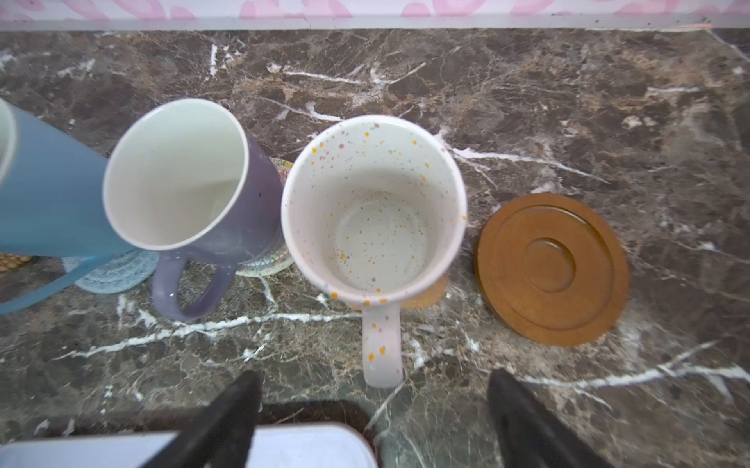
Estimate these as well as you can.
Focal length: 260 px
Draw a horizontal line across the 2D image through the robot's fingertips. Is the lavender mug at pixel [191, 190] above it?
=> Yes.
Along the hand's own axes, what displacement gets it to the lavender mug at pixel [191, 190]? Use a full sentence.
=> The TCP reaches the lavender mug at pixel [191, 190] after a tool-frame translation of 142 mm to the left, 22 mm up and 141 mm forward.
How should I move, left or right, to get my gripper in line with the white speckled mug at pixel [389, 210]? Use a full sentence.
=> Relative to the end effector, the white speckled mug at pixel [389, 210] falls on the right.
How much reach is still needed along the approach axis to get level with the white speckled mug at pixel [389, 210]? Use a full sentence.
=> The along-axis distance from the fingertips to the white speckled mug at pixel [389, 210] works out to 144 mm.
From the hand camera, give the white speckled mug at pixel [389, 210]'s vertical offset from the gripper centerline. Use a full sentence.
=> The TCP, moving up or down in the tool frame to center on the white speckled mug at pixel [389, 210], needs to go 4 mm up.
